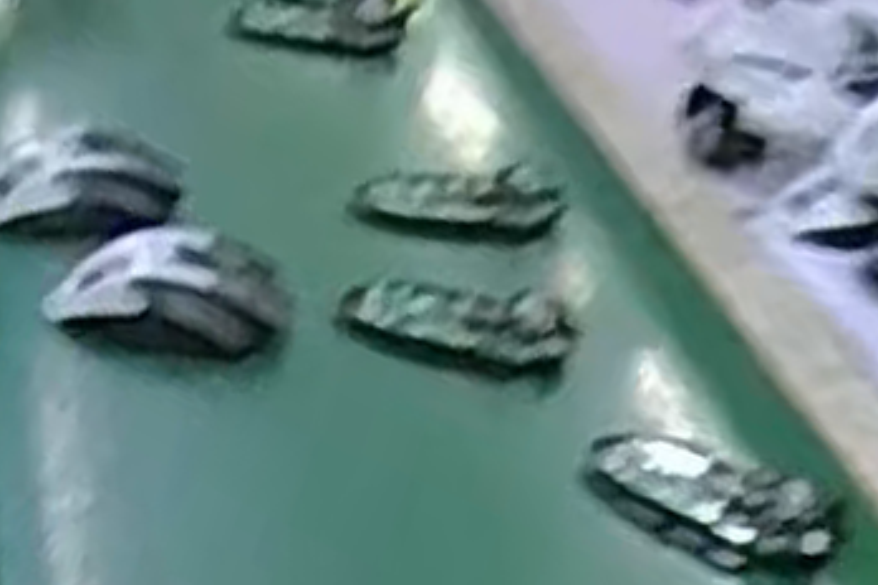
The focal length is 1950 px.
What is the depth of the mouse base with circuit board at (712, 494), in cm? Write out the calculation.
Endpoints: (587, 451), (836, 553)
Actual size ≈ 11.8 cm
Apparent size = √((836 - 587)² + (553 - 451)²) = 269 px
Distance from the camera = focal length · actual size / apparent size = 1950 · 11.8 / 269 = 85.5 cm
